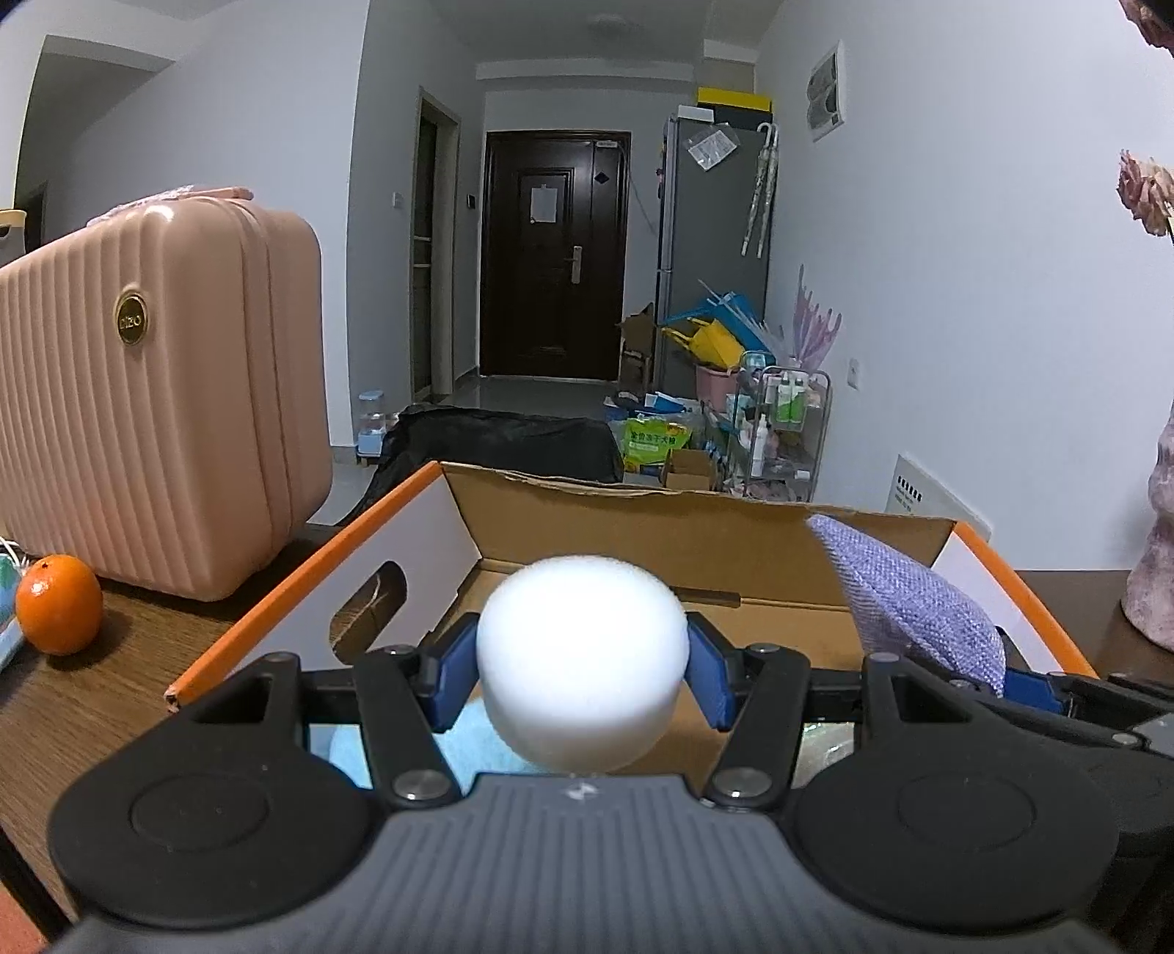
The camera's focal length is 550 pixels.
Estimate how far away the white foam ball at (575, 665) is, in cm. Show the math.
Real size ≈ 4.8 cm
Edge pixels: (478, 665), (686, 665)
Apparent size = 686 - 478 = 208 px
Distance = focal length * real size / apparent size = 550 * 4.8 / 208 = 12.7 cm
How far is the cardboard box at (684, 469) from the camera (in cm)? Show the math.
Real size ≈ 19.3 cm
Edge pixels: (663, 469), (716, 471)
Apparent size = sqrt((716 - 663)^2 + (471 - 469)^2) = 53 px
Distance = focal length * real size / apparent size = 550 * 19.3 / 53 = 200.3 cm
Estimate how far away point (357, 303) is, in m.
2.382
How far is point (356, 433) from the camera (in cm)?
255.6
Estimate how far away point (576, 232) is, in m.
4.110
